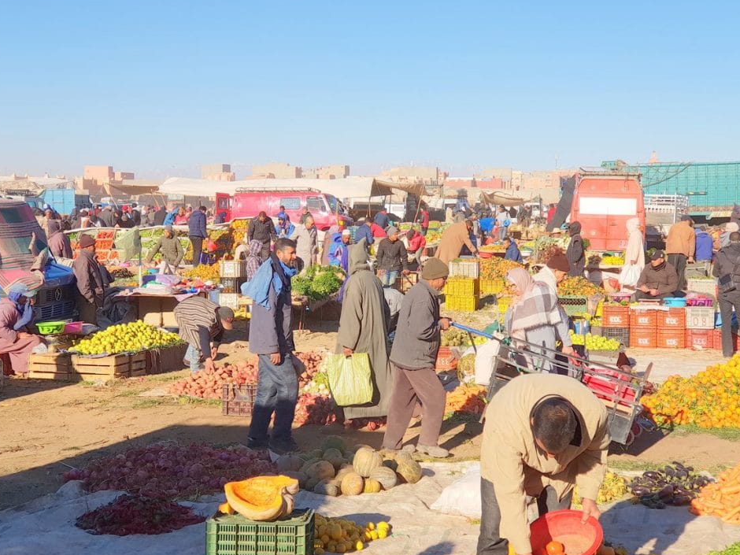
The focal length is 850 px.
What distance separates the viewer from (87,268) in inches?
525

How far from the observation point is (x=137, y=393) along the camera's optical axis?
1110cm

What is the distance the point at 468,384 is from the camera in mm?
10592

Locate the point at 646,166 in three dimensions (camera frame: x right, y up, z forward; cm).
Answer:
(1148, 460, 3518)

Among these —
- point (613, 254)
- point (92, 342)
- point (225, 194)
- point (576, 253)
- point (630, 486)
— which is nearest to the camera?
point (630, 486)

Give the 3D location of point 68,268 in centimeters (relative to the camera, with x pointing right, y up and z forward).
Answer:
(-501, 16, 1402)

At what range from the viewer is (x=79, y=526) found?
5.89 m

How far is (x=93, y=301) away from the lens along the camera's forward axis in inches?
538

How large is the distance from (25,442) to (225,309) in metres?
3.09

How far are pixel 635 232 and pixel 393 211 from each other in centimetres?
2781

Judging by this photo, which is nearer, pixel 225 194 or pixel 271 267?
pixel 271 267

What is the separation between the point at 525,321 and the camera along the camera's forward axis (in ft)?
25.5

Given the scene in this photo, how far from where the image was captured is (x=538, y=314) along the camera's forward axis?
7.73 metres

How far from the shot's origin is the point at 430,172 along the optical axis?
7202cm

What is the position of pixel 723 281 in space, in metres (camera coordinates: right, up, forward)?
(5.26, -0.06, 12.63)

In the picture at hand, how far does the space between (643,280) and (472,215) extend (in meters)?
20.1

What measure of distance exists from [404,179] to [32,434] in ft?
92.6

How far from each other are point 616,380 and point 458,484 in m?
1.99

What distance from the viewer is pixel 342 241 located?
18.7 metres

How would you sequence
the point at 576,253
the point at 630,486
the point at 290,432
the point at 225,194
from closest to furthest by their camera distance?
the point at 630,486 → the point at 290,432 → the point at 576,253 → the point at 225,194

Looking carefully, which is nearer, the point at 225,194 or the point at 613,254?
the point at 613,254

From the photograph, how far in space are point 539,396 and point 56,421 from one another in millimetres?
7390

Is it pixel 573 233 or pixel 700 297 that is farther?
pixel 573 233
